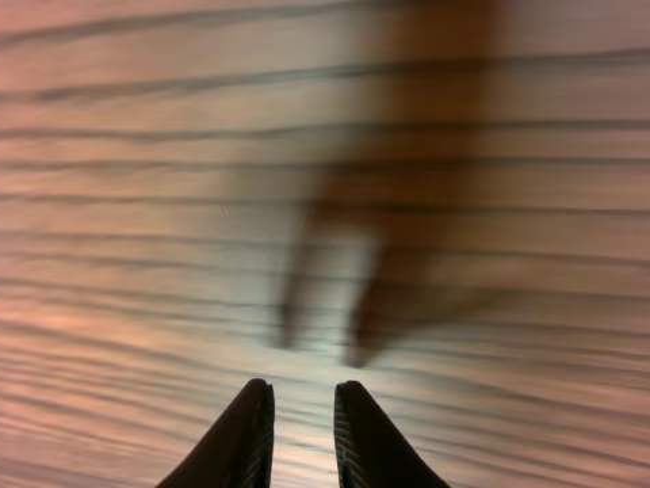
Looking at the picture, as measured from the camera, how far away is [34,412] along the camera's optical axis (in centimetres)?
13.3

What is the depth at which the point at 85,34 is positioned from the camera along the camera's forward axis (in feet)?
0.248

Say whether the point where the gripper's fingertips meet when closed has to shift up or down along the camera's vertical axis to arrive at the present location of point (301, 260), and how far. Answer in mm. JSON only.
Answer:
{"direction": "up", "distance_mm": 31}

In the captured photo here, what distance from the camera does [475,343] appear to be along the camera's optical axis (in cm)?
9.7

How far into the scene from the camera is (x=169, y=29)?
0.242 feet

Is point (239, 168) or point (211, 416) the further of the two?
point (211, 416)

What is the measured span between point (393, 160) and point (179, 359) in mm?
74

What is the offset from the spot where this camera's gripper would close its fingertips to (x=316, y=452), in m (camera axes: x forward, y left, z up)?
(0.027, -0.003, -0.023)

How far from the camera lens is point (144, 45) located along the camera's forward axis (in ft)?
0.248

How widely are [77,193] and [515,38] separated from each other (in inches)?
3.47

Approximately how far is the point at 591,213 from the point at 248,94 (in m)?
0.064

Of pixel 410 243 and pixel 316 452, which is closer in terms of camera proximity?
pixel 410 243

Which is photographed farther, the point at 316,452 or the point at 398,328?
the point at 316,452

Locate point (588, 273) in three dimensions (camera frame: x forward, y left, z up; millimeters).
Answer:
(85, -50, -5)

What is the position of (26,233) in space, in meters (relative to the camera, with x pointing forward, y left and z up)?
(0.099, 0.070, 0.002)

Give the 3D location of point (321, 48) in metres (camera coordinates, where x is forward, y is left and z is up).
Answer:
(0.072, 0.001, 0.032)

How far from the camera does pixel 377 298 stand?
9.4cm

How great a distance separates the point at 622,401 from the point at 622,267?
0.035m

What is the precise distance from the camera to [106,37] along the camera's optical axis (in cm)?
7.6

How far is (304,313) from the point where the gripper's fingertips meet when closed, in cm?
1.9

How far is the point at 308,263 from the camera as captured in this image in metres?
0.093

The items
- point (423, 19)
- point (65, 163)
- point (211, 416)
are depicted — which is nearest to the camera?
point (423, 19)

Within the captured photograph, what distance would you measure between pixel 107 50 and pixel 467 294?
0.083m

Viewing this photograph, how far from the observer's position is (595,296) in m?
0.087

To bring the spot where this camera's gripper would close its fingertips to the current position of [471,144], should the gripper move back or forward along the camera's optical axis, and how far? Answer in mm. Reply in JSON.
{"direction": "back", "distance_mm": 18}

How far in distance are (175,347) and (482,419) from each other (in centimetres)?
7.8

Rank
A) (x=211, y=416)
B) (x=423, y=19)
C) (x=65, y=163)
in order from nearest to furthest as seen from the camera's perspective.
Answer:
(x=423, y=19) < (x=65, y=163) < (x=211, y=416)
